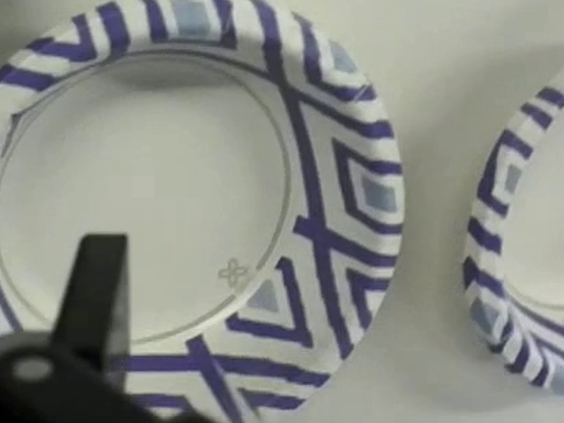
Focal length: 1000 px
What distance separates pixel (7, 105) from the camera in centimeters? Answer in a sentence.
Answer: Pixel (7, 105) is at a depth of 25.3 cm.
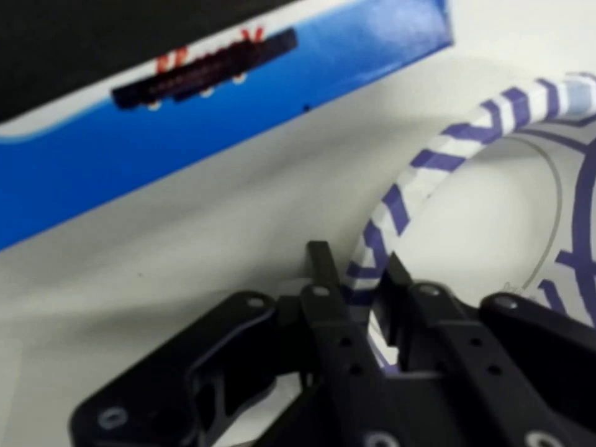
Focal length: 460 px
What distance separates pixel (93, 143) from the camera in centimeters? Answer in a sentence.
Answer: Pixel (93, 143) is at a depth of 8.9 cm.
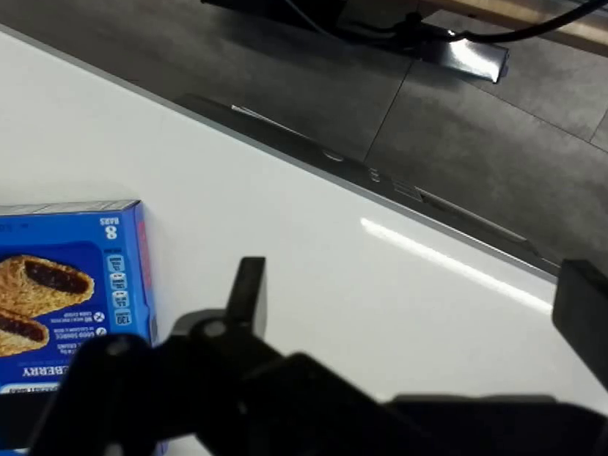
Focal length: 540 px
What distance separates pixel (229, 163) from the camera in centimeters? Answer in a sentence.
Answer: Pixel (229, 163) is at a depth of 38.2 cm.
